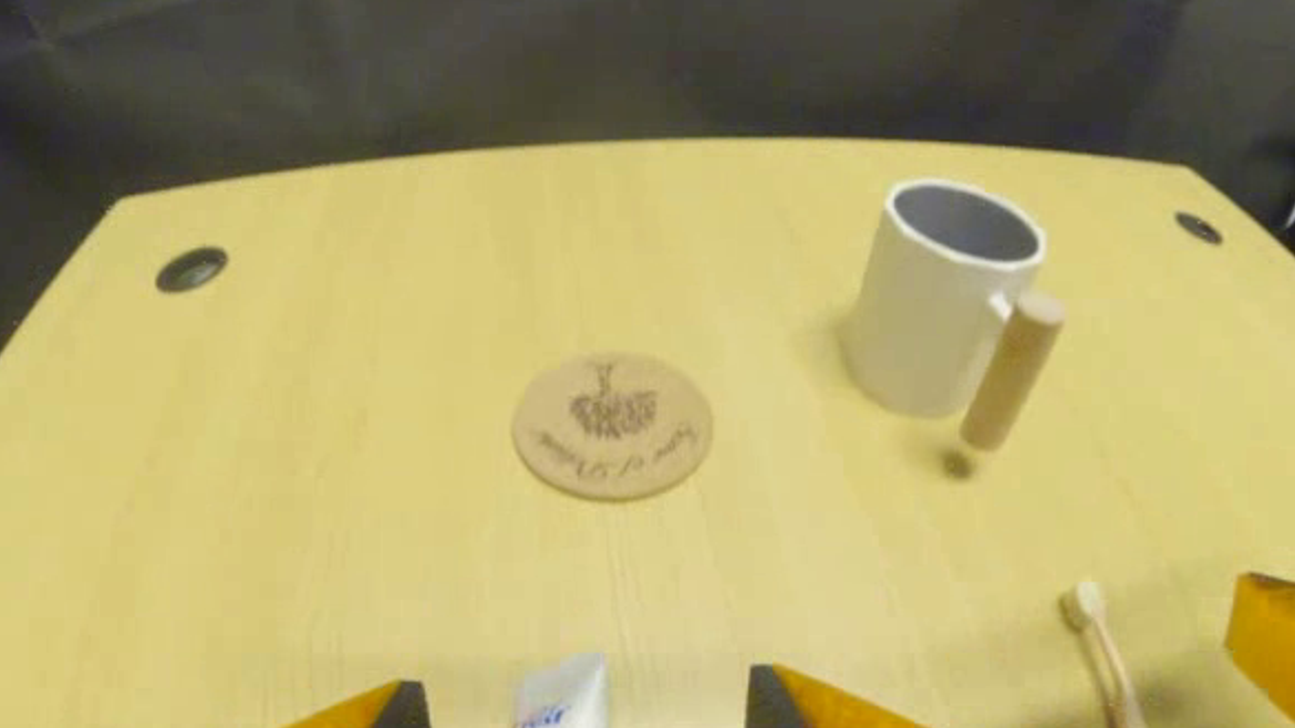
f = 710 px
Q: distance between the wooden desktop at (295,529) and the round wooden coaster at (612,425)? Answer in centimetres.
16 cm.
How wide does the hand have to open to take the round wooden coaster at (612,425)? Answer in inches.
4 in.
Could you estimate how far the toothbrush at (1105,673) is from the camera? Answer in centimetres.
22 cm.
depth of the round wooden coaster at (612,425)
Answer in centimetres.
33 cm.
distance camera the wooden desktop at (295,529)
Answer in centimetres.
30 cm.
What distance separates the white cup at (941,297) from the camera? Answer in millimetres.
288 mm.
